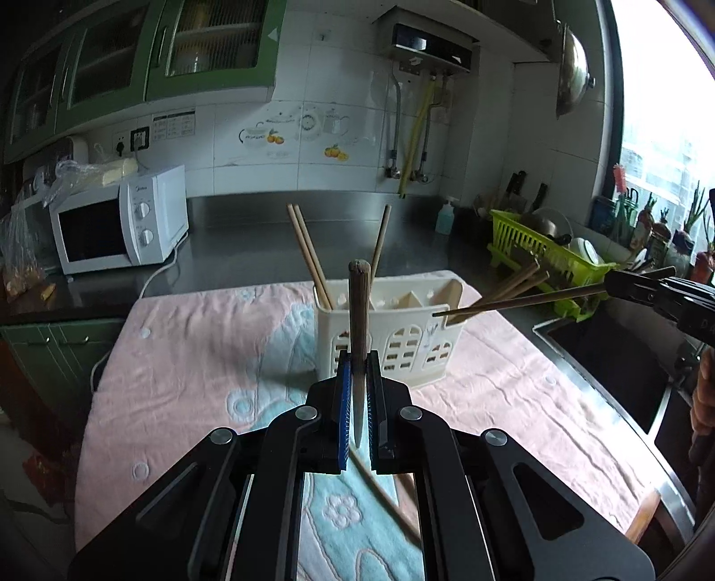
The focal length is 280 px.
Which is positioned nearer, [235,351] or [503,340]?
[235,351]

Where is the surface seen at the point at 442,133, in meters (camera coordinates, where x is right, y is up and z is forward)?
(0.365, 0.689, 1.050)

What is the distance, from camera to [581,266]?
1.766 feet

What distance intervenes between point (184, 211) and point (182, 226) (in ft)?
0.201

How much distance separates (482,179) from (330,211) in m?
0.683

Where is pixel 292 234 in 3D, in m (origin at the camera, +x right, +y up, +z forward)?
(-0.228, 0.185, 0.904)

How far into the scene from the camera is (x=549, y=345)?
51.1 centimetres

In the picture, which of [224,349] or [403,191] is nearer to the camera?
[224,349]

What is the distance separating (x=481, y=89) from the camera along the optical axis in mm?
843

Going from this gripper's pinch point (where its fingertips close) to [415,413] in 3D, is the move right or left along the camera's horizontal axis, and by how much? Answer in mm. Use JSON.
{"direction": "right", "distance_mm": 17}

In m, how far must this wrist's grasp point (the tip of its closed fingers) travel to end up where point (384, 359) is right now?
0.200

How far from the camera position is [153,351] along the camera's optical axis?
35.0 cm

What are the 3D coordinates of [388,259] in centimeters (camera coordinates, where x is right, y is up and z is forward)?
(8.0, 8.4, 79.1)

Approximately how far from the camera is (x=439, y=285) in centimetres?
36.8

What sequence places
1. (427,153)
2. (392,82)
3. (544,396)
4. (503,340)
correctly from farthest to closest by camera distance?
(427,153)
(392,82)
(503,340)
(544,396)

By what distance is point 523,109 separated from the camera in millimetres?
860

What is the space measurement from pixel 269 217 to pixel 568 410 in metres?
1.081

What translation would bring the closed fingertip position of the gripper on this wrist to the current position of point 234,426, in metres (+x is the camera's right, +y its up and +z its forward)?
(-0.152, -0.132, 0.149)

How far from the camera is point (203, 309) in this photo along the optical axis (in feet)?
1.542

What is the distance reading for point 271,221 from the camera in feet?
3.322

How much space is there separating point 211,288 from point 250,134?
63.3 centimetres

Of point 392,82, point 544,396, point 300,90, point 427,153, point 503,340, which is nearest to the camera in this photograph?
point 544,396

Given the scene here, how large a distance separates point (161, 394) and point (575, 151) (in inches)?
52.79

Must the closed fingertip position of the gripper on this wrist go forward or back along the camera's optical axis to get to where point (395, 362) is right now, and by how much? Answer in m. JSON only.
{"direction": "forward", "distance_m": 0.201}

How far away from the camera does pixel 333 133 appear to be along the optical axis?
94.0 cm

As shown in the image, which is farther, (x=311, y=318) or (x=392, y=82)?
(x=392, y=82)

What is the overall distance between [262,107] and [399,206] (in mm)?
710
